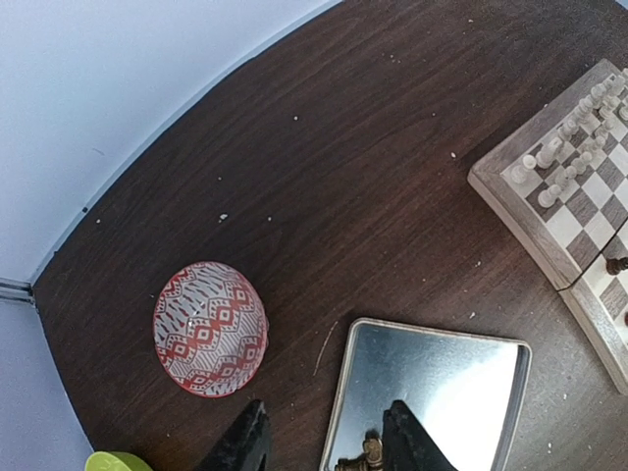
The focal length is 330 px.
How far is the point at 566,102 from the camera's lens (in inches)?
10.74

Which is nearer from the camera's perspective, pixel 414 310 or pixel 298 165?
pixel 414 310

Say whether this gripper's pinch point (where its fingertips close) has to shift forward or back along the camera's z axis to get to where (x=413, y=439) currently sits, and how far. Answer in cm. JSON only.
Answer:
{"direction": "back", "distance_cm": 2.5}

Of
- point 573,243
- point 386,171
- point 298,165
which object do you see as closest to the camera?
point 573,243

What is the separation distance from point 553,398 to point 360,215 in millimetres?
265

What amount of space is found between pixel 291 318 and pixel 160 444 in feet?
0.744

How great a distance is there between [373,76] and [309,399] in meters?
0.359

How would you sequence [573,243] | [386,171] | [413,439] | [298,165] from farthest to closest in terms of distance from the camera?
[298,165] → [386,171] → [573,243] → [413,439]

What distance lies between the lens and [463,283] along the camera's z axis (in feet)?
0.929

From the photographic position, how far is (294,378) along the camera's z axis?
0.295 meters

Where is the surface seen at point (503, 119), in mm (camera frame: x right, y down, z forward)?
(199, -139, 309)

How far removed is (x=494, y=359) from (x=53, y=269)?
602mm

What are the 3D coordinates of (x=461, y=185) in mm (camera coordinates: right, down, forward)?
(137, -58, 304)

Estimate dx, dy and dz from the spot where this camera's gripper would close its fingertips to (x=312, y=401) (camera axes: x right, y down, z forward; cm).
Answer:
(-1.1, 9.4, 19.4)

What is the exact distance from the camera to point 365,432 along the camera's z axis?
0.269m

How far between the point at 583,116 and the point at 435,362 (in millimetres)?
277

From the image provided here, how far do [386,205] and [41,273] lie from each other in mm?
542

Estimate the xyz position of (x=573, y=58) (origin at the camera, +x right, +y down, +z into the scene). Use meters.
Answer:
(0.336, -0.250, 0.306)

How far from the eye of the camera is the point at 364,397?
0.907ft

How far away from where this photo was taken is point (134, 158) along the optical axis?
16.16 inches

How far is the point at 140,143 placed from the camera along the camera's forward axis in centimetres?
42.4

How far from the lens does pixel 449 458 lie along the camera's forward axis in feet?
0.807

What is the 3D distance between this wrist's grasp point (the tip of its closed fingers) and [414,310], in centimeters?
21.1

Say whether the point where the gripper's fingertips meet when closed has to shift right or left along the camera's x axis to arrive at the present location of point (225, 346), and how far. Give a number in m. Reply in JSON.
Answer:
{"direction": "left", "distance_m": 0.097}

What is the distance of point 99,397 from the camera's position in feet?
1.100

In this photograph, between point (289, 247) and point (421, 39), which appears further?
point (421, 39)

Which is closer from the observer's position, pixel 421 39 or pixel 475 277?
pixel 475 277
